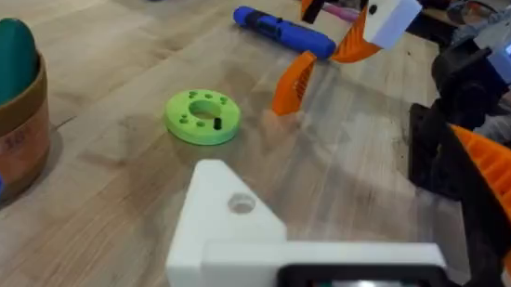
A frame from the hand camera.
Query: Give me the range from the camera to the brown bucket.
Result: 24.7 centimetres
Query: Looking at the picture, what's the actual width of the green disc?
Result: 8.6 centimetres
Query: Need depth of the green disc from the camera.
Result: 42.8 centimetres
